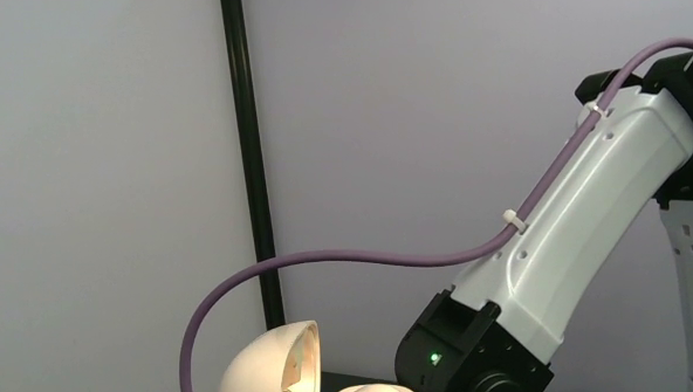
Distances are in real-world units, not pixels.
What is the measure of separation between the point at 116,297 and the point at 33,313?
11.5cm

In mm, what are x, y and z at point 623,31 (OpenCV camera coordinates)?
(364, -217, 657)

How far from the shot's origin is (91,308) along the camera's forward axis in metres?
0.722

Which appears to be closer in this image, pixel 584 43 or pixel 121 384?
pixel 584 43

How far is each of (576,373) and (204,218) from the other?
0.659 metres

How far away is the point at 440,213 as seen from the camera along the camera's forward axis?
0.823 meters

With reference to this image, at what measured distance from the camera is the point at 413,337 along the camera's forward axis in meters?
0.316

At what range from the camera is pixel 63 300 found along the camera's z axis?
0.690 metres

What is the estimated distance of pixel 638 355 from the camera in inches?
27.22

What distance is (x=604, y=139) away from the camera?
303mm

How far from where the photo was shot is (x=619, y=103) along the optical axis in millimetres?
314

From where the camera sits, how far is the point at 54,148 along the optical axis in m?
0.691

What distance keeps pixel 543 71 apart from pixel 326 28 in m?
0.375

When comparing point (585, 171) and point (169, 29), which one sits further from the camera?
point (169, 29)

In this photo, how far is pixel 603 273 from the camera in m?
0.703

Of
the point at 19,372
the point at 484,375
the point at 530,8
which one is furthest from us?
the point at 530,8

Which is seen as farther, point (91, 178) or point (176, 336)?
point (176, 336)

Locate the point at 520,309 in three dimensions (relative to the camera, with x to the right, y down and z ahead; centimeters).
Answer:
(9.6, 6.3, 27.4)

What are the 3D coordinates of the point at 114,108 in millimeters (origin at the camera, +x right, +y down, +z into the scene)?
(-339, -128, 768)

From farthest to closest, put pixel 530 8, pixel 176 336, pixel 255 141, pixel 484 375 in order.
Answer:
pixel 255 141, pixel 176 336, pixel 530 8, pixel 484 375

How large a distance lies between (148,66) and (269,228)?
36.4 cm

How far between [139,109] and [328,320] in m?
0.494

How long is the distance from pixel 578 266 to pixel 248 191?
779 millimetres
